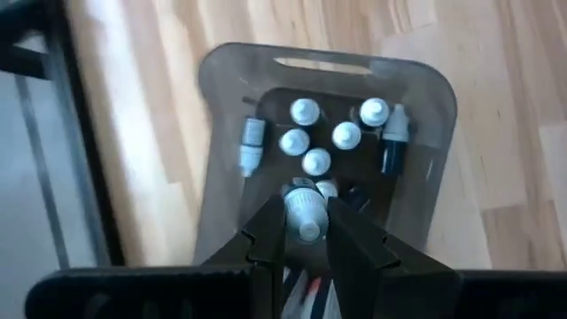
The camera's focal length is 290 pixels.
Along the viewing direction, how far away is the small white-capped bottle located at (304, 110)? Roughly 21.7 centimetres
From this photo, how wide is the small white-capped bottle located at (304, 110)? Roughly 2.3 centimetres
